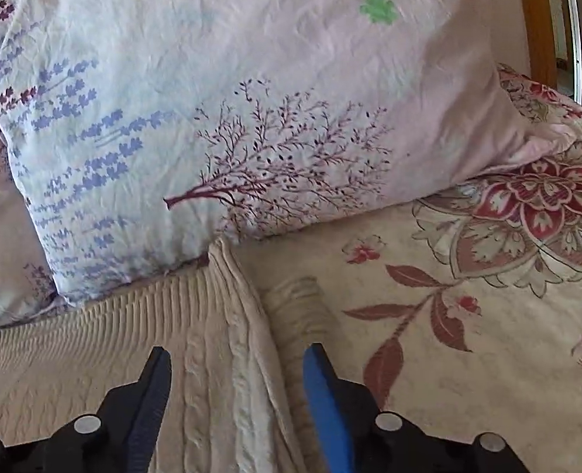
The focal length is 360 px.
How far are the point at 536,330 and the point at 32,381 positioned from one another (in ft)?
1.152

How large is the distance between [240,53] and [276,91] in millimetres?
30

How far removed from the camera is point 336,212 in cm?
23.2

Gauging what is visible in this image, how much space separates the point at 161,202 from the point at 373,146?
134 millimetres

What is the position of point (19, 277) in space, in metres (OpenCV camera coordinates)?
(-0.251, 0.035, 0.264)

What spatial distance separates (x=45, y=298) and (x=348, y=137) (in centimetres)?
30.7

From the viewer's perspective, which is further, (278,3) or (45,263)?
(45,263)

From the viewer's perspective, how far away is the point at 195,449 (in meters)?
0.146

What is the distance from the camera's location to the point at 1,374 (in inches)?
9.32

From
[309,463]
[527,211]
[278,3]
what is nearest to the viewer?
[309,463]

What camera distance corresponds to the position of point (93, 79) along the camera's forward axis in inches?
7.66

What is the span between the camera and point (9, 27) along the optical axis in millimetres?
185

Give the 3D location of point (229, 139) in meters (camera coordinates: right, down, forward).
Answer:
(-0.034, -0.056, 0.202)

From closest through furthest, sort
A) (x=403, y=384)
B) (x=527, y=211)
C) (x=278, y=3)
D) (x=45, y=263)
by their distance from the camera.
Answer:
1. (x=403, y=384)
2. (x=278, y=3)
3. (x=527, y=211)
4. (x=45, y=263)

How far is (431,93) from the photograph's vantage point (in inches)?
7.63

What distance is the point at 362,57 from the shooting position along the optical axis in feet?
0.606

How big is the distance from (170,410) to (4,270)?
0.228 meters

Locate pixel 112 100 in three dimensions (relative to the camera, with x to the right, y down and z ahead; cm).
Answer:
(-11.0, -8.9, 19.7)

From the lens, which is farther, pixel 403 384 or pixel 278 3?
pixel 278 3

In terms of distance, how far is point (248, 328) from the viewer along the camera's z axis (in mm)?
184

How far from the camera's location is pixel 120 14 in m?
0.181

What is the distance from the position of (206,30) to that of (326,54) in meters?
0.070
